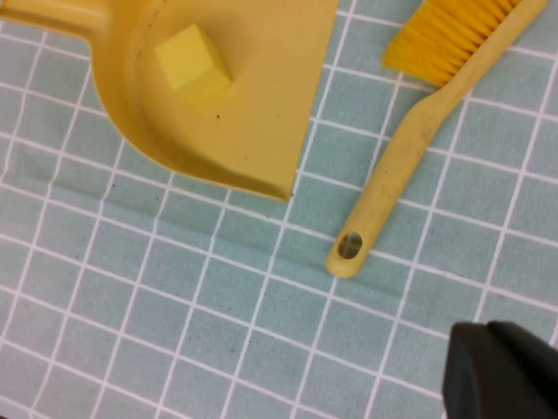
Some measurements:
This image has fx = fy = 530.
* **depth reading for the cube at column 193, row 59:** 38.8 centimetres
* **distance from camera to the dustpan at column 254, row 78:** 40.3 centimetres
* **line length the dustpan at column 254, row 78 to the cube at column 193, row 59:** 4.7 centimetres
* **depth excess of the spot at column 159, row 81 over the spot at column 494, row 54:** 6.1 centimetres
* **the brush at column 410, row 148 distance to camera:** 35.8 centimetres
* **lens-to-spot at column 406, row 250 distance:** 37.1 centimetres
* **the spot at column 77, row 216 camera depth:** 42.6 centimetres
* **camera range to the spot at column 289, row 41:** 40.2 centimetres
